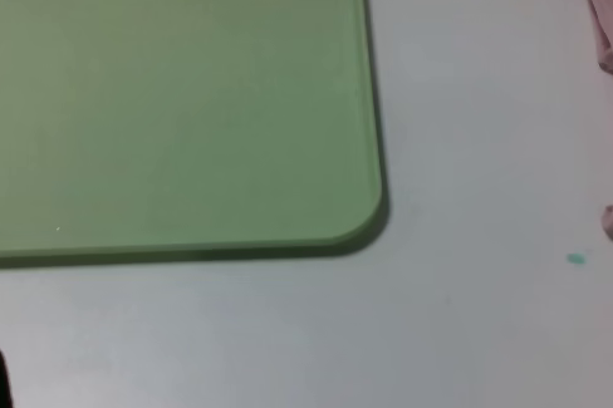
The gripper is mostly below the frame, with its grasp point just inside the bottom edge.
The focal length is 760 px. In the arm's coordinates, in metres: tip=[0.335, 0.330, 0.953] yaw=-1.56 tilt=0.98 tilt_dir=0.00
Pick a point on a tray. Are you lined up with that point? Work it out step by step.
Tray: at (143, 89)
Where the gripper would land if it went straight down: below the image
Offset right in the image ≈ -0.088 m
Offset up in the image ≈ 0.259 m
Image right, in the arm's axes = (cos(yaw), sin(yaw)) = (cos(-1.56), sin(-1.56)) = (0.011, -1.000)
Image up, in the arm's axes = (-sin(yaw), cos(yaw)) = (1.000, 0.011)
Move = offset right · image right + offset up · image up = -0.088 · (0.011, -1.000) + 0.259 · (1.000, 0.011) = (0.258, 0.091) m
Goal = tip + move = (0.335, 0.330) + (0.258, 0.091) = (0.593, 0.421) m
Length of the move = √(0.258² + 0.091²) = 0.274 m
Lined up (within 0.02 m)? 0.274 ≥ 0.02, so no
